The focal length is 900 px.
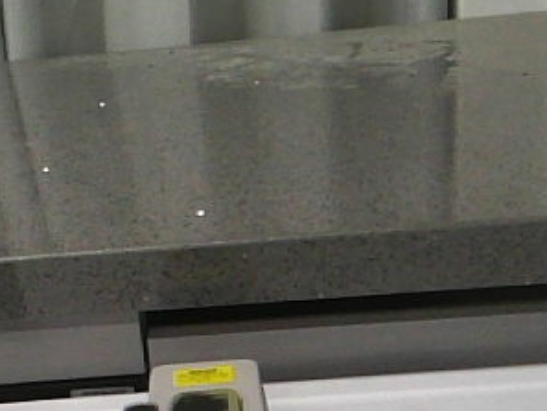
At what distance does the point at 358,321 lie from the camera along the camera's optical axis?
0.543m

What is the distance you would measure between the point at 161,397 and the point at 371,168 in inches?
9.62

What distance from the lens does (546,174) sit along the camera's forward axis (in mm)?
585

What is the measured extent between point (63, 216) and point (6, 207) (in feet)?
0.158

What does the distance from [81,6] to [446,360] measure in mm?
741

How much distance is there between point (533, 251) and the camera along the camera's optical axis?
0.521 meters

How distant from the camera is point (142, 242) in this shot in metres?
0.513

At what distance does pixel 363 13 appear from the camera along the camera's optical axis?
1147mm

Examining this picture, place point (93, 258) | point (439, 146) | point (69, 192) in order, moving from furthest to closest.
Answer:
point (439, 146), point (69, 192), point (93, 258)

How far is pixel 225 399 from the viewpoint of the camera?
1.431 ft

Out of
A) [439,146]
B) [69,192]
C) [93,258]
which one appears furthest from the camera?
[439,146]

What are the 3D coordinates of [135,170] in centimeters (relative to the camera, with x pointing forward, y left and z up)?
(64.5, 9.9, 2.5)

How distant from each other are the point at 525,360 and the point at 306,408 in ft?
0.448

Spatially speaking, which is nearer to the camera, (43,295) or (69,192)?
(43,295)

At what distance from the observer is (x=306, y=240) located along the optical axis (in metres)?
0.508

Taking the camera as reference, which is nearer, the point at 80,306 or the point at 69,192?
the point at 80,306

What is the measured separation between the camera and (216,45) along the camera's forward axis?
1.086 m

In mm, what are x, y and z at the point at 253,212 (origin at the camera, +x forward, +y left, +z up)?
(550, 12, -4)

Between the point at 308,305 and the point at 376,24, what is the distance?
0.683m

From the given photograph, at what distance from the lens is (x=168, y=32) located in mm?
1109

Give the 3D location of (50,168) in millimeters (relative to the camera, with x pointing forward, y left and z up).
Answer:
(661, 165, 28)

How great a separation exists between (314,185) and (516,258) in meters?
0.135
